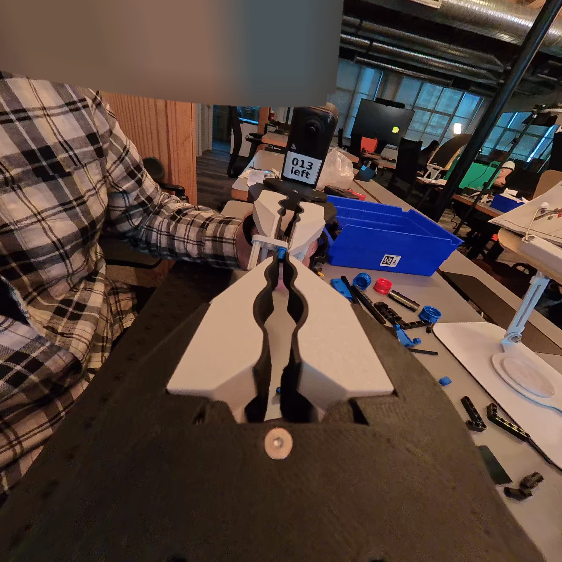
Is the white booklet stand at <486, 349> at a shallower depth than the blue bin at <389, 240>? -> Yep.
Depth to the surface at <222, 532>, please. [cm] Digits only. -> 3.9
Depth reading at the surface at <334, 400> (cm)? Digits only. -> 6.7
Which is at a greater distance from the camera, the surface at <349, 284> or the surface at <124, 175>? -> surface at <349, 284>
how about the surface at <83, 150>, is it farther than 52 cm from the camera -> Nope.
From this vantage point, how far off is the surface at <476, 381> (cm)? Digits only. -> 33.3
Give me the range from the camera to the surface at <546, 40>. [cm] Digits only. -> 341.4
